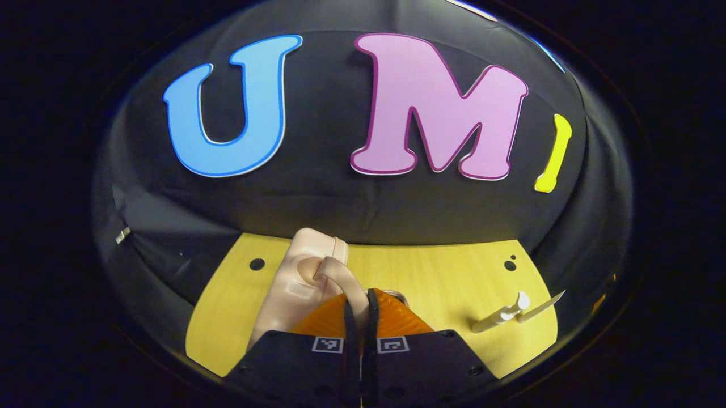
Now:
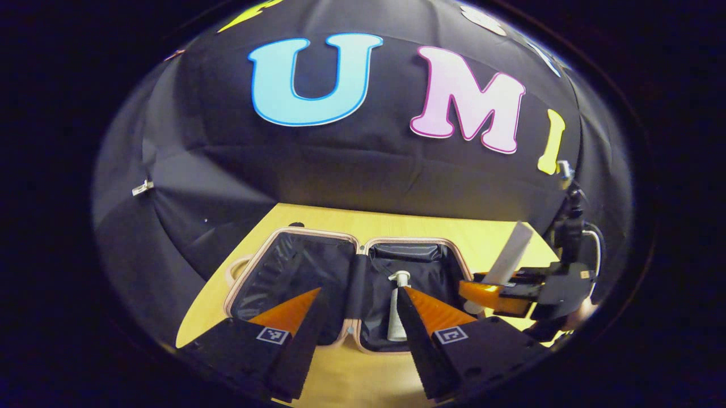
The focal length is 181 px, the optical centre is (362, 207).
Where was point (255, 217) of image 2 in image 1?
[226, 245]
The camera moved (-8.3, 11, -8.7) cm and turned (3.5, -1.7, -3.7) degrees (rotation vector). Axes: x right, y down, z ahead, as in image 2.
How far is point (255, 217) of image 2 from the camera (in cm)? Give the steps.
Same point in image 1: (226, 245)
Lens distortion: too large to triangulate
Depth ~ 60.3 cm
